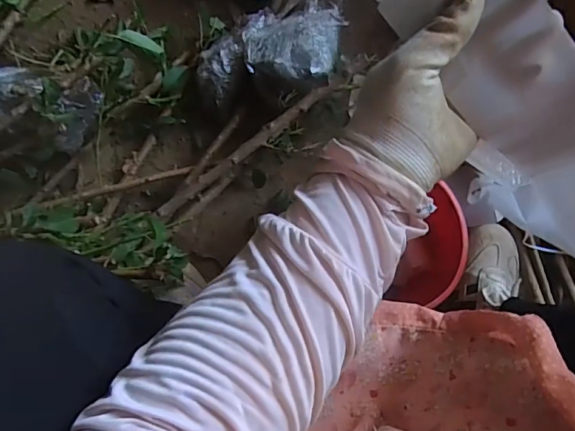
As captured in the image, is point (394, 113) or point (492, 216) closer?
point (394, 113)

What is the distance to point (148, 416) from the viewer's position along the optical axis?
0.749 ft

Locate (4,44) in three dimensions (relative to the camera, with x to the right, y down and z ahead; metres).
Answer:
(-0.371, -0.226, 0.677)

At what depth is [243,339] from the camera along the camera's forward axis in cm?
24.4

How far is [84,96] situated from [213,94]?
15.1 cm

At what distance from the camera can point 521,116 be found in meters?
0.300

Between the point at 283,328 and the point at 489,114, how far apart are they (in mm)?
191

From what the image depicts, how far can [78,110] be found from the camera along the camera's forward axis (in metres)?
0.578

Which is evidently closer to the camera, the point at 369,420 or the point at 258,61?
the point at 369,420

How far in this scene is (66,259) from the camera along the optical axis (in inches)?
11.83

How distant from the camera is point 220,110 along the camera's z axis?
64.2 centimetres

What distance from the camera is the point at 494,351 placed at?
0.391 m

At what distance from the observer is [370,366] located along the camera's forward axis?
16.93 inches

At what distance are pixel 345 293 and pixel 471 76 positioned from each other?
6.23 inches

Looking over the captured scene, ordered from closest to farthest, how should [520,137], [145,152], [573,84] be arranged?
[573,84]
[520,137]
[145,152]

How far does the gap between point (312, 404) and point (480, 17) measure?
0.797ft

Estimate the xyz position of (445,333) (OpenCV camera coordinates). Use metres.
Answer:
(0.148, 0.111, 0.427)

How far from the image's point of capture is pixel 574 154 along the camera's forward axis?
33.5 cm

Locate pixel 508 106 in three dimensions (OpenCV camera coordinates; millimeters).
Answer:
(144, -71, 295)

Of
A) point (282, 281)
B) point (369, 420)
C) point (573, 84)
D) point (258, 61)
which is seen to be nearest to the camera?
point (282, 281)

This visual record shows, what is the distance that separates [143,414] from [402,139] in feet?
0.641

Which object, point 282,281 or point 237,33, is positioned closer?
point 282,281

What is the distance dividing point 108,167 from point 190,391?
500mm
